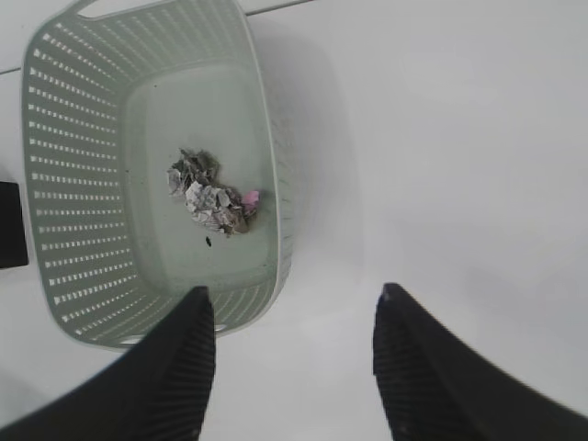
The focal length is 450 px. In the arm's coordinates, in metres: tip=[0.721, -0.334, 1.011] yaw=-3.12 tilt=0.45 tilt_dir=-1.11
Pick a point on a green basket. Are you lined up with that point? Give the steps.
Green basket: at (55, 184)
Spot straight below the gripper: (345, 231)
Gap right in the picture ≈ -0.189 m
Gap up in the picture ≈ 0.036 m
Picture right, in the arm's axes = (cos(yaw), sin(yaw)) = (cos(-3.12), sin(-3.12)) = (-1.000, -0.022)
Picture up, in the arm's axes = (-sin(yaw), cos(yaw)) = (0.022, -1.000)
Move = gap right × picture right + gap up × picture up = -0.189 × (-1.000, -0.022) + 0.036 × (0.022, -1.000) = (0.190, -0.032) m
Goal = tip + move = (0.721, -0.334) + (0.190, -0.032) = (0.911, -0.366) m
Distance to move = √(0.190² + (-0.032)²) = 0.193 m
Lined up (within 0.02 m)? 0.193 ≥ 0.02, so no
